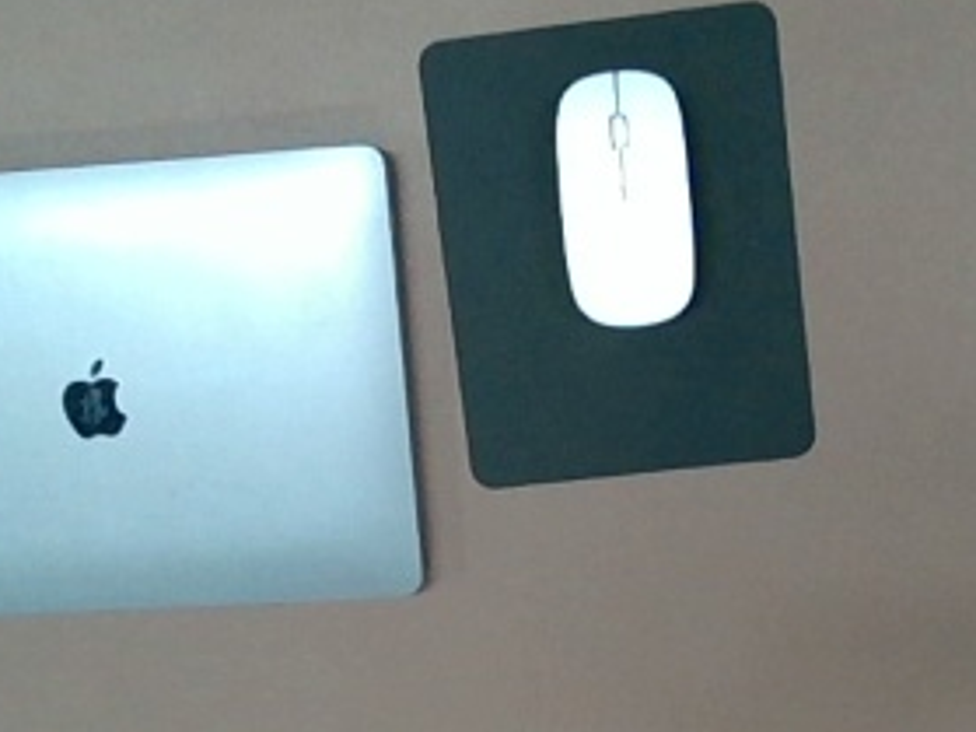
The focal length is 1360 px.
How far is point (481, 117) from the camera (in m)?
0.625
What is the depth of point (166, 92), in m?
0.630
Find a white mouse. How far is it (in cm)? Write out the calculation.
Position in the image: (624, 148)
Edge pixels: (617, 70), (634, 325)
Size in the image = √((634 - 617)² + (325 - 70)²) = 256 px
Actual size ≈ 11.4 cm
Depth = focal length · actual size / size in the image = 1360 · 11.4 / 256 = 60.6 cm
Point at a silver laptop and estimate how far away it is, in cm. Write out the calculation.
Position in the image: (85, 387)
Edge pixels: (74, 171), (107, 607)
Size in the image = √((107 - 74)² + (607 - 171)²) = 437 px
Actual size ≈ 20.9 cm
Depth = focal length · actual size / size in the image = 1360 · 20.9 / 437 = 65.0 cm
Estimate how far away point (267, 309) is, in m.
0.634
